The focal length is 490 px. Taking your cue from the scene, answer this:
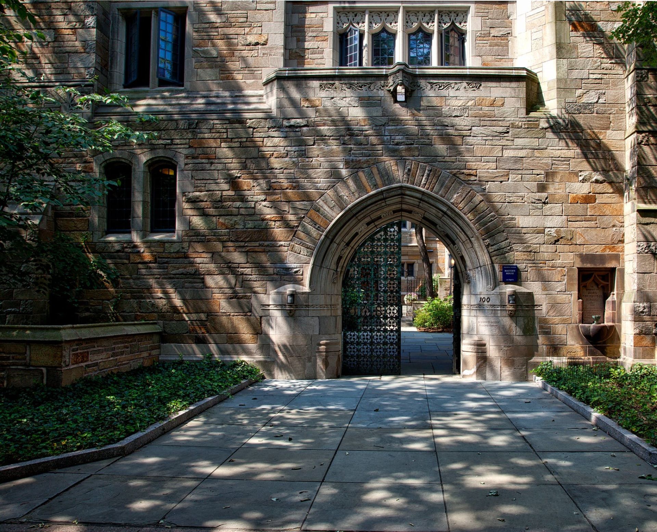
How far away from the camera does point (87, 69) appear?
30.0ft

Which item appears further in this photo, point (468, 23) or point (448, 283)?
point (448, 283)

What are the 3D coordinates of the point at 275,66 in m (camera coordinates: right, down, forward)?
(-1.00, -3.73, 9.18)

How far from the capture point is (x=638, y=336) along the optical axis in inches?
316

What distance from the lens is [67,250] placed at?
753 cm

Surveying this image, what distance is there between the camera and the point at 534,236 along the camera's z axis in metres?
8.48

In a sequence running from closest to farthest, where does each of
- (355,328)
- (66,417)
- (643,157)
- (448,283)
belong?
1. (66,417)
2. (643,157)
3. (355,328)
4. (448,283)

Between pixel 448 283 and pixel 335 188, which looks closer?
pixel 335 188

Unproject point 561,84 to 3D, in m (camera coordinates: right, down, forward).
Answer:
(4.10, -3.20, 8.64)

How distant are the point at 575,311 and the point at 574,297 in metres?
0.25

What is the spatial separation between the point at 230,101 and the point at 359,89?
2413 millimetres

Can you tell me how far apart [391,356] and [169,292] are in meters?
4.37

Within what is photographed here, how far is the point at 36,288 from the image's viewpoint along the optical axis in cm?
848

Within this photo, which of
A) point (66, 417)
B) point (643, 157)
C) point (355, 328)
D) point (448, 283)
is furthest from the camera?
point (448, 283)

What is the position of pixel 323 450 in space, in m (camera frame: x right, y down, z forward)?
(-0.05, 1.82, 4.84)

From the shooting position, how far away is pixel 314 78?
28.8ft

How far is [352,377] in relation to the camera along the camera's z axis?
9102 mm

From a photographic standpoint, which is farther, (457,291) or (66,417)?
(457,291)

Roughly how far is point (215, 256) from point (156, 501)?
559cm

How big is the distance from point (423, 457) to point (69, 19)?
385 inches

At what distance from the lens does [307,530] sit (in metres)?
3.25

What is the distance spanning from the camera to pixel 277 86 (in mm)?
8820

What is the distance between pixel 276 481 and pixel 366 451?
1.10 m
